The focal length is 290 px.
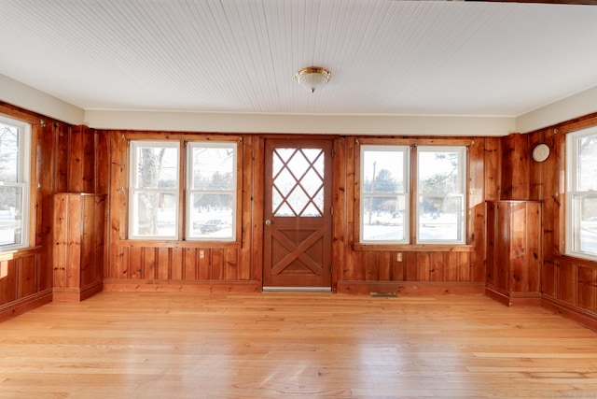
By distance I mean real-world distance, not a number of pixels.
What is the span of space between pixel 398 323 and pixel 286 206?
6.82ft

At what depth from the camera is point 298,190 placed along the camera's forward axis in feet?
13.9

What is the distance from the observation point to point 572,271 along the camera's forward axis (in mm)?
3330

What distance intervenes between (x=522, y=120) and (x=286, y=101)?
10.3ft

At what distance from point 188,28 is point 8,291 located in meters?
3.38

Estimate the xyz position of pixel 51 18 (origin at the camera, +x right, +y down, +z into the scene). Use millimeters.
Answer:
(-1668, -1223, 1953)

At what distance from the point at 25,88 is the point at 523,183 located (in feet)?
20.0

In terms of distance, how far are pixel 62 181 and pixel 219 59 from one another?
2873 mm

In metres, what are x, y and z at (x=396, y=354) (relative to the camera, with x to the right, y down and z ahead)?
(0.84, 1.33, 2.48)

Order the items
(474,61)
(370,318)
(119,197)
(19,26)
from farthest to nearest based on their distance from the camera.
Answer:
1. (119,197)
2. (370,318)
3. (474,61)
4. (19,26)

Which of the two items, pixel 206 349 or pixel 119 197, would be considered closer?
pixel 206 349

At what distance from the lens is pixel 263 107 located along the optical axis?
3.83 metres

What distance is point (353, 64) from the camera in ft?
8.32

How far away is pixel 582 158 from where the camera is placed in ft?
10.9

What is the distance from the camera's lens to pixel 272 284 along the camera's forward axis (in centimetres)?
420

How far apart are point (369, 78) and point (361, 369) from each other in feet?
8.51

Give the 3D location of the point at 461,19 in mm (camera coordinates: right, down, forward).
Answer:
(1081, -1195, 1919)

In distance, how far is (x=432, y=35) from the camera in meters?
2.11

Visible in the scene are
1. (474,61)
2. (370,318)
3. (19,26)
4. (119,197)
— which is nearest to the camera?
(19,26)

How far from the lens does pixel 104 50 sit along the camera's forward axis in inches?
93.3

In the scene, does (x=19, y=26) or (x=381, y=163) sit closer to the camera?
(x=19, y=26)

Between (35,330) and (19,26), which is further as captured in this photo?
(35,330)

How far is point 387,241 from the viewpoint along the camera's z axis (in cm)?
422
